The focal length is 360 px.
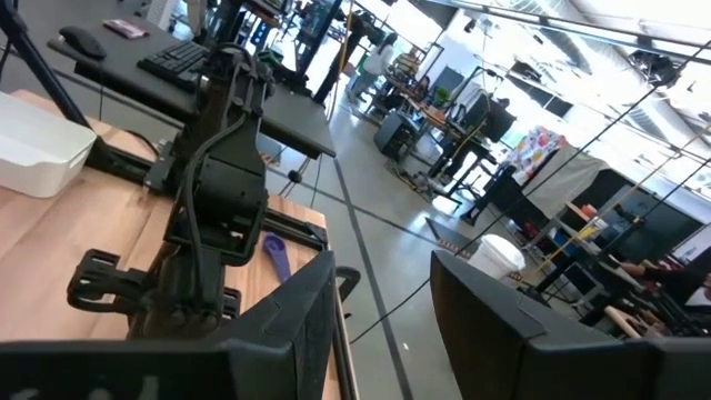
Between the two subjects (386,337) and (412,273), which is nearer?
(386,337)

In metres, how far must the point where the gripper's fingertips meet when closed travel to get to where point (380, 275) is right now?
2.62

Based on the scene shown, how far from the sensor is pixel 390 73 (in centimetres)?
533.2

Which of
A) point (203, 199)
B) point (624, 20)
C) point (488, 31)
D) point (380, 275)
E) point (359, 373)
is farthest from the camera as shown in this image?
point (488, 31)

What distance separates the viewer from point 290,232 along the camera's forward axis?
89.8 centimetres

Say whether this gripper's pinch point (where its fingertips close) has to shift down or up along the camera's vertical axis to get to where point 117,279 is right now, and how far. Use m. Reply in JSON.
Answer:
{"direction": "down", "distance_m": 0.064}

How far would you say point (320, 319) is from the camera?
3.05 inches

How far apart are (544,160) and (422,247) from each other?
246.0 centimetres

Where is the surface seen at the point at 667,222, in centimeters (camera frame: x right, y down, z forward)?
(216.3, 14.3, 244.5)

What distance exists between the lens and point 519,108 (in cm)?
513.5

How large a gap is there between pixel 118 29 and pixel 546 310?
145.7 centimetres

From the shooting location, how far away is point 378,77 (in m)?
5.42

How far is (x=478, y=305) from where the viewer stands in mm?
74

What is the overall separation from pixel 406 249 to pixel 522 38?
3.90 meters

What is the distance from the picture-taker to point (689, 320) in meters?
2.19

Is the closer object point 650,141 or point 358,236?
point 358,236

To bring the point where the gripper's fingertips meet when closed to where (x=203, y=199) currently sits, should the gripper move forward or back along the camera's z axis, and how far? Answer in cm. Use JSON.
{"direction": "forward", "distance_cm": 21.7}

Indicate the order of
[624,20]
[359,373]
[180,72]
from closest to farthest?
[180,72] < [359,373] < [624,20]

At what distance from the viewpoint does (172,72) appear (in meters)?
1.07

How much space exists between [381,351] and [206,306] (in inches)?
74.27

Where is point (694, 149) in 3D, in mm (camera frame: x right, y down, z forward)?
(3883, -592, 4040)

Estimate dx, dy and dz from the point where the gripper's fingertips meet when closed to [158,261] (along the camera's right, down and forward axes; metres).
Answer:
(-0.210, 0.043, 0.261)

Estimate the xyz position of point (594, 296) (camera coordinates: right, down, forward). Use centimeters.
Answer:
(266.0, 103.0, 390.5)

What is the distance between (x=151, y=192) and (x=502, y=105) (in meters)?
4.97

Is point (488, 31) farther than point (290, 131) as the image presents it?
Yes

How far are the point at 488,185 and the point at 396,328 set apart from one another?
3340 mm

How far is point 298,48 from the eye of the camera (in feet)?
4.45
